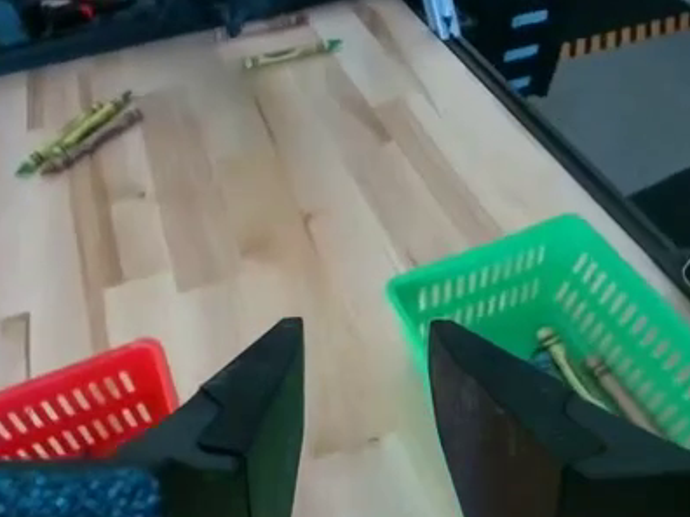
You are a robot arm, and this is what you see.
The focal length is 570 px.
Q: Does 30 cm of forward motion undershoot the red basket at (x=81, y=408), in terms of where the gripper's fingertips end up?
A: No
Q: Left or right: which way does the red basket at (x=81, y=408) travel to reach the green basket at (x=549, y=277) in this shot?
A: right
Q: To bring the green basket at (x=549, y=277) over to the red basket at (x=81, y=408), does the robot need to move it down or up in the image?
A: down
